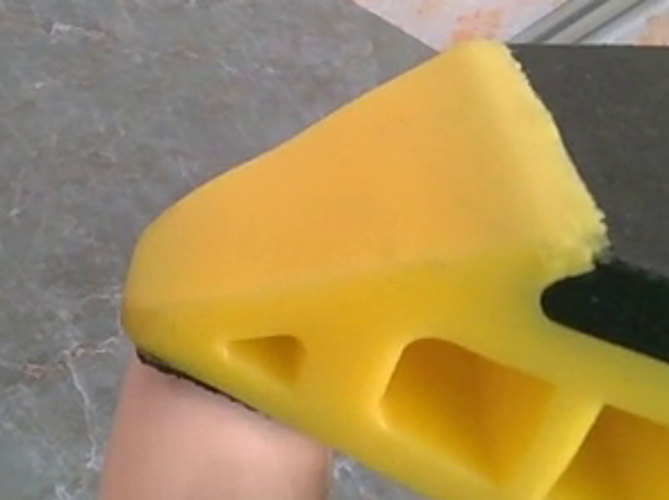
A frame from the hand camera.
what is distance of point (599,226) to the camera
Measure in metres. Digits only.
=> 0.057
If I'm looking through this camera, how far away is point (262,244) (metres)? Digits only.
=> 0.069
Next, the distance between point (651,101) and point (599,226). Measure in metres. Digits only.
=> 0.024
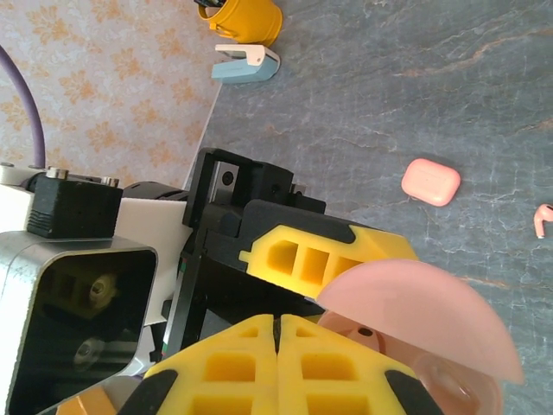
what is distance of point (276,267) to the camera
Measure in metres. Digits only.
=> 0.115
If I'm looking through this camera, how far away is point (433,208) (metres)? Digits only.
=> 0.390
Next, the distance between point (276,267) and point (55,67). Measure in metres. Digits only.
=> 0.612
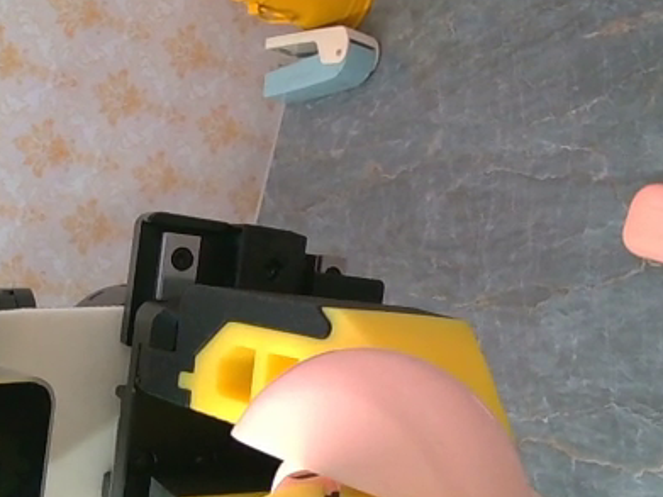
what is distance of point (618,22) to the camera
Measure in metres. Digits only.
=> 0.446
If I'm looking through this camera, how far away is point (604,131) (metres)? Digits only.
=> 0.440
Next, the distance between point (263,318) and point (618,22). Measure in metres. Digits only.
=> 0.414
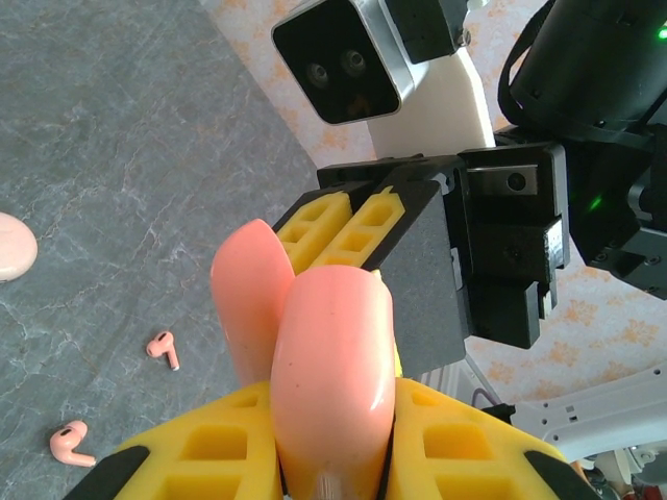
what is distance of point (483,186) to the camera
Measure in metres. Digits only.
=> 0.141
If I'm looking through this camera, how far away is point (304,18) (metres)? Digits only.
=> 0.131
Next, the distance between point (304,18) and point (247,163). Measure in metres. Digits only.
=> 0.429
